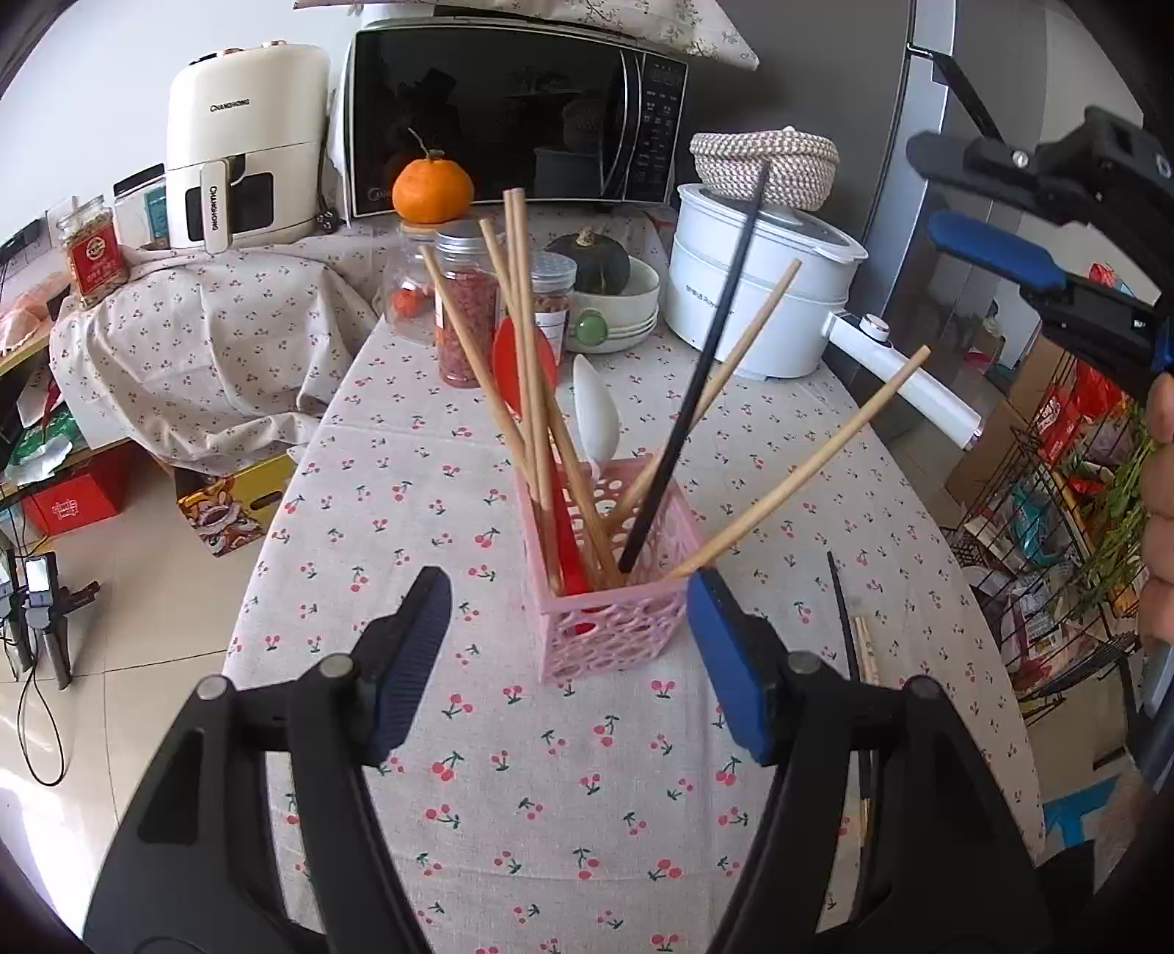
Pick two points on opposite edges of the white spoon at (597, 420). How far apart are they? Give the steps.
True size ≈ 4.7 cm
Edge pixels: (589, 361), (603, 463)
Apparent size = sqrt((603 - 589)^2 + (463 - 361)^2) = 103 px
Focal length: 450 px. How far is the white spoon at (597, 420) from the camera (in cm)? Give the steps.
Distance from the camera = focal length * true size / apparent size = 450 * 4.7 / 103 = 20.5 cm
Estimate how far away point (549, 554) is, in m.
0.207
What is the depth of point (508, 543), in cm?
29.7
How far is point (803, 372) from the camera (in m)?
0.477
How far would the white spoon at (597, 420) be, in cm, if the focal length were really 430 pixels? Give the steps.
Distance from the camera = focal length * true size / apparent size = 430 * 4.7 / 103 = 19.6 cm
